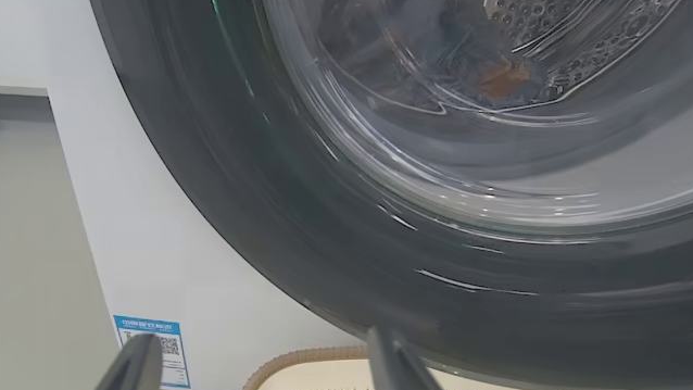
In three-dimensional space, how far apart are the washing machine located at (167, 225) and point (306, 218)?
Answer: 120 mm
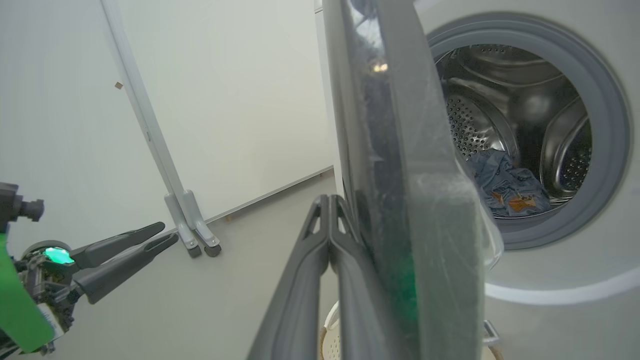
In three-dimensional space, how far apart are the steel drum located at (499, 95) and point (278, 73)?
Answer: 769 mm
